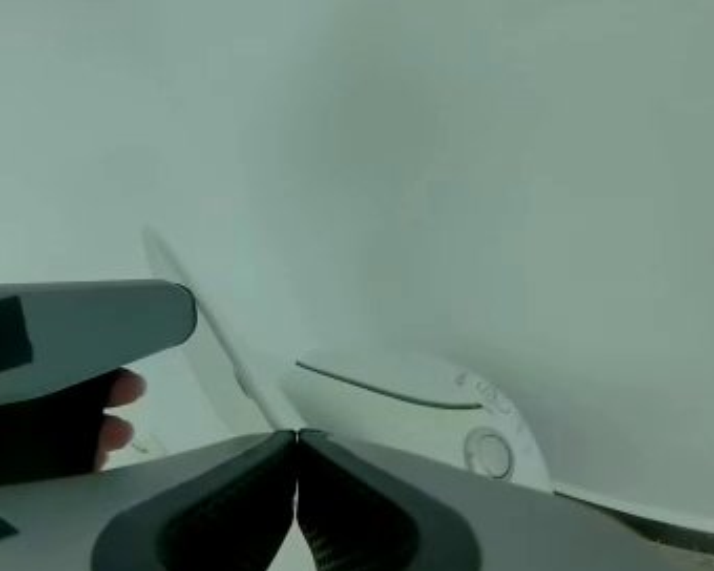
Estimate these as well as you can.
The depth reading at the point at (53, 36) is fifty-two centimetres.
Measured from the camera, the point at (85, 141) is sixty-three centimetres away.
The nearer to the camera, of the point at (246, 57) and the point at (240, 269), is the point at (246, 57).
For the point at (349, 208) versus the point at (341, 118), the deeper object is the point at (349, 208).
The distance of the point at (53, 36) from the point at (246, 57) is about seventy-seven centimetres.
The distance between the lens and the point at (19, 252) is fifty-four centimetres.
